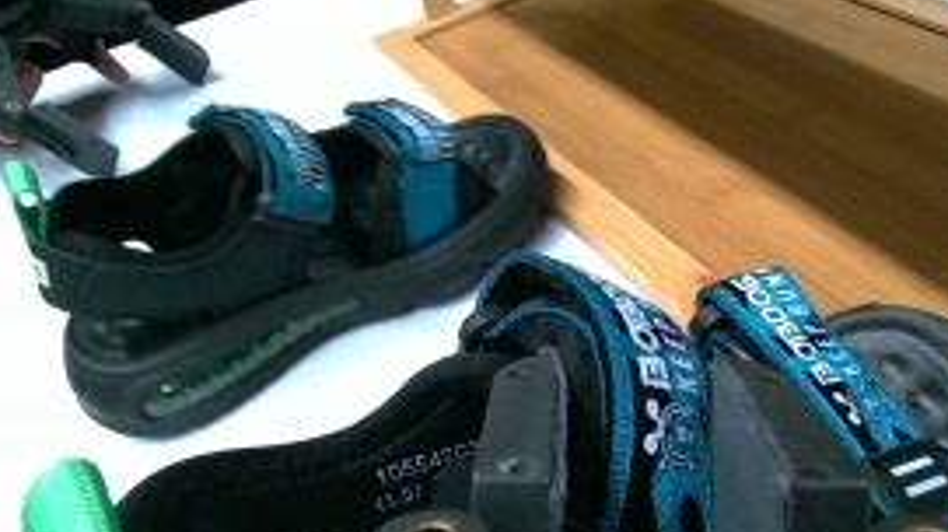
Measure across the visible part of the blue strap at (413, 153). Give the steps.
Real span: about 5.2 cm
Edge pixels: (388, 99), (448, 229)
Span in pixels = sqrt((448 - 388)^2 + (229 - 99)^2) = 143 px
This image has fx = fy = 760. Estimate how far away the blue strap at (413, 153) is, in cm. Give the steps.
Depth = focal length * real span / span in pixels = 760 * 5.2 / 143 = 27.6 cm
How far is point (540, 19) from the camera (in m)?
0.443
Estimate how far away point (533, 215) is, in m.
0.296
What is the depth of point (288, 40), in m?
0.500
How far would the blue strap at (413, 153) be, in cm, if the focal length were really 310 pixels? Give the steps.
Depth = focal length * real span / span in pixels = 310 * 5.2 / 143 = 11.3 cm
